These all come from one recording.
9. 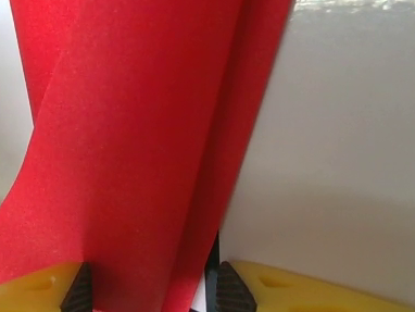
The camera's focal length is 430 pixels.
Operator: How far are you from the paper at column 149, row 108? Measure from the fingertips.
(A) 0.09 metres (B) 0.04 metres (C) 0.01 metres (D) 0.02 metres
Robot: (B) 0.04 metres
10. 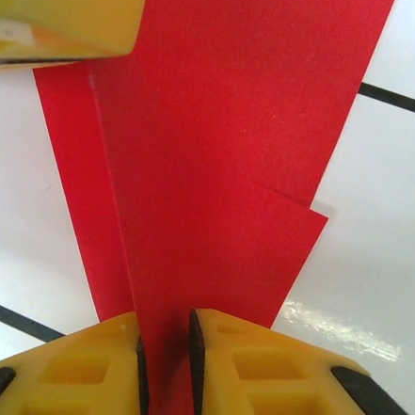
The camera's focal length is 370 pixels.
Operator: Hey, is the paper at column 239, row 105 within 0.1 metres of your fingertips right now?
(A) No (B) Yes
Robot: (B) Yes
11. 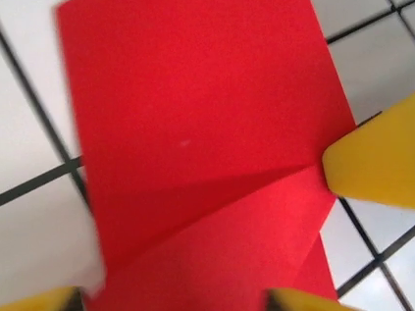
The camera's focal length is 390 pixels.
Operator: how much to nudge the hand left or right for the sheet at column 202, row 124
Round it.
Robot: 0.01 metres right
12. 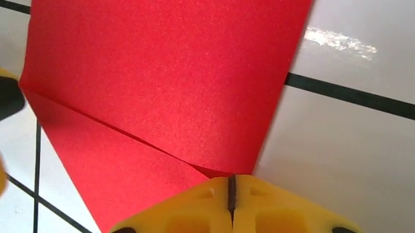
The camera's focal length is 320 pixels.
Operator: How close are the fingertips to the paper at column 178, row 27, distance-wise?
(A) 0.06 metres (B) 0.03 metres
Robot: (A) 0.06 metres
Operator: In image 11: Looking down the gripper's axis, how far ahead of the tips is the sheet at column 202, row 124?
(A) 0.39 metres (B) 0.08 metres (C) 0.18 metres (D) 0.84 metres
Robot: (B) 0.08 metres
